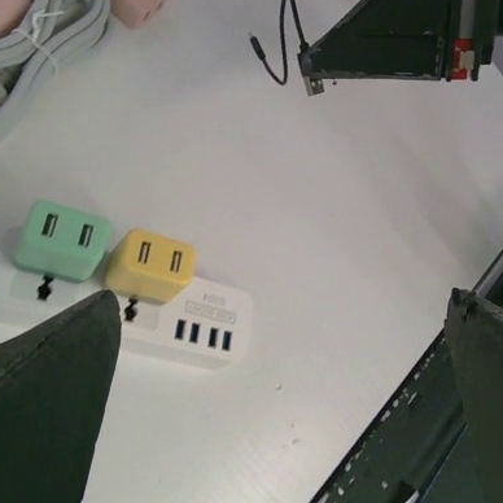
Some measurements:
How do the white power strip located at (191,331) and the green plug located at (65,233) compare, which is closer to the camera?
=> green plug
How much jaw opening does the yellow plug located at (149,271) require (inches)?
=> 1.7
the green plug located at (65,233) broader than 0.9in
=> yep
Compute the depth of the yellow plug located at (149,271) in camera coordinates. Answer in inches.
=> 11.6
